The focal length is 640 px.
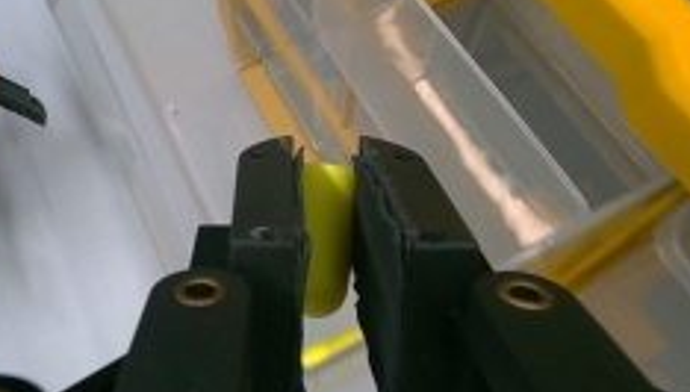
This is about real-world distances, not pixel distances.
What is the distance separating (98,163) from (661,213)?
38.3 centimetres

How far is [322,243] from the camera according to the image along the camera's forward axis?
0.315ft

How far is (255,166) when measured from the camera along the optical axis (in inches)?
3.76

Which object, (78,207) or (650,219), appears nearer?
(650,219)

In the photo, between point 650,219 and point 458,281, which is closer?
point 458,281

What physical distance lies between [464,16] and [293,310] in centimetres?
19.6

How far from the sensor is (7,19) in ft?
1.595

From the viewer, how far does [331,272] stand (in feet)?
0.317

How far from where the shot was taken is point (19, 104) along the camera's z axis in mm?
369

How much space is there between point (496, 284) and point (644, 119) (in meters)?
0.069

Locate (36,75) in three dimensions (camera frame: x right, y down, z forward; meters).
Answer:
(-0.240, -0.094, 0.468)

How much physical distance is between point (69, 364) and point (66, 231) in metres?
0.089

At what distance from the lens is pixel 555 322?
0.067m

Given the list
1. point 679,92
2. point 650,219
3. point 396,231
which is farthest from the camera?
point 650,219

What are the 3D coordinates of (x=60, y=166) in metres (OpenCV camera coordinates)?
(-0.206, -0.021, 0.442)

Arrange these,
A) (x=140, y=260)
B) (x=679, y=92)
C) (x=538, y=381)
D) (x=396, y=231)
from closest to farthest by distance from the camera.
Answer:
(x=538, y=381) → (x=396, y=231) → (x=679, y=92) → (x=140, y=260)

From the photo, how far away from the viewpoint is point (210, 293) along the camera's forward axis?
2.78 inches

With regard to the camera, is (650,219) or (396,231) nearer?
(396,231)

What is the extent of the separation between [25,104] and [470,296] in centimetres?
36.9

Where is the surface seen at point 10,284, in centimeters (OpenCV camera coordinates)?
(-22.3, 6.0, 40.8)

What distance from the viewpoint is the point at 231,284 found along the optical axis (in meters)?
0.071

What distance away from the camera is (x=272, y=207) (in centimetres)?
8.4
